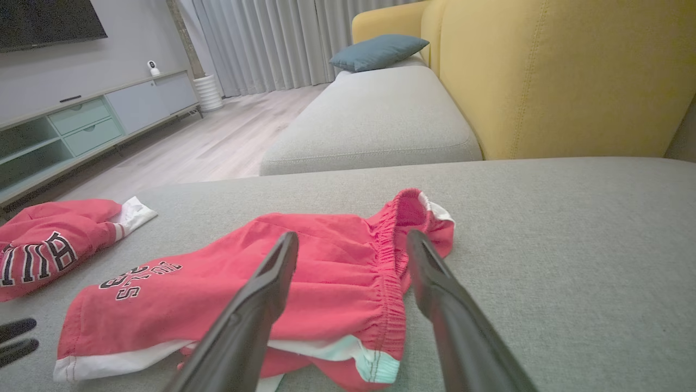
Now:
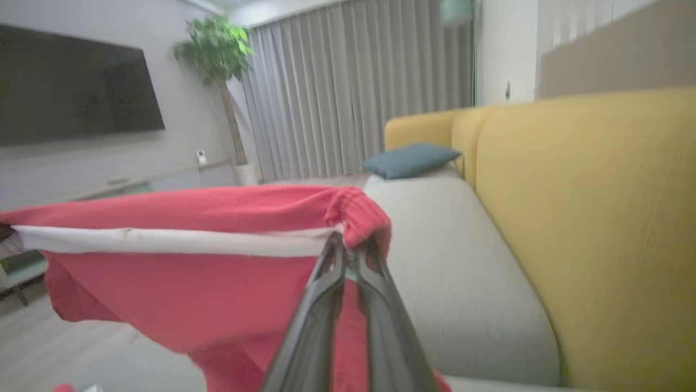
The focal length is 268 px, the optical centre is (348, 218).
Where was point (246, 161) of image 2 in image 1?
[203, 73]
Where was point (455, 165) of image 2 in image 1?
[422, 56]
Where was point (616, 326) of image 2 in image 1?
[516, 120]
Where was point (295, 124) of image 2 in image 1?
[252, 27]
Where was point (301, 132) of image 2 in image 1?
[260, 36]
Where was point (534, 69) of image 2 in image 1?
out of view
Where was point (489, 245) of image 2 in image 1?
[440, 102]
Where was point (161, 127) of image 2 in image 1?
[102, 35]
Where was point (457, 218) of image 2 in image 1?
[417, 89]
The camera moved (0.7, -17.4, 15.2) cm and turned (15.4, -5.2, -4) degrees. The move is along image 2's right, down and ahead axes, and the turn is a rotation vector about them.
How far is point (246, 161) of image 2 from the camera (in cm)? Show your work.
Match in image 1: (203, 73)
Lens distortion: small
With the camera's turn undone = (203, 73) rotated by (-15.4, 5.2, 4) degrees = (252, 152)
Parallax in y = 152 - 161 = -9 px, too small to triangulate
Depth by eye ≈ 348.2 cm
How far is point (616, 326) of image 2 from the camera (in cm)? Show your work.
Match in image 1: (516, 120)
Lens distortion: too large to triangulate
Depth by eye ≈ 34.6 cm
